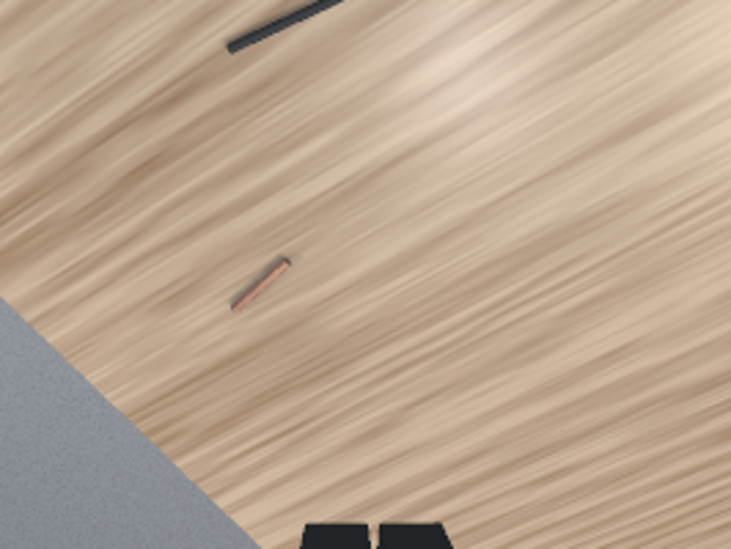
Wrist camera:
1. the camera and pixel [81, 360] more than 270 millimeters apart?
yes
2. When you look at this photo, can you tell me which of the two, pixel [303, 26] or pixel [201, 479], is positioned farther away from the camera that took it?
I'd go with pixel [201, 479].
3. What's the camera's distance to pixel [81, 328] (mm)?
Somewhere near 398 millimeters.
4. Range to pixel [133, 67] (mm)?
It's 333 millimeters away.
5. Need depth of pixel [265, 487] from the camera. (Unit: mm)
Depth: 458 millimeters.
